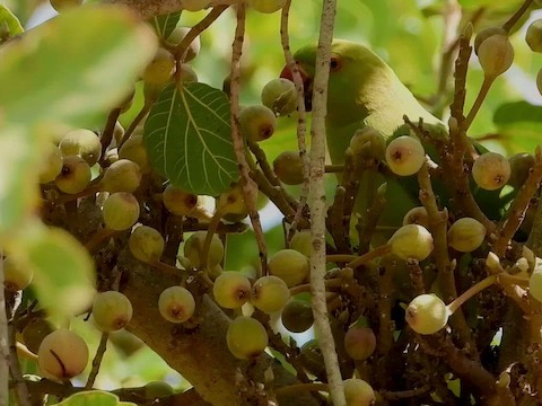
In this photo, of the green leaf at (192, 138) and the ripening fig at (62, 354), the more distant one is the green leaf.
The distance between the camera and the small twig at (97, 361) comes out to 29.6 inches.
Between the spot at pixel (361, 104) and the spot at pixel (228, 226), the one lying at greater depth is the spot at pixel (361, 104).
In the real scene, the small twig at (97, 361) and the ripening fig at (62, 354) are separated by 2.1 inches, point to point.
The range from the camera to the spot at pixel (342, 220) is 32.7 inches.
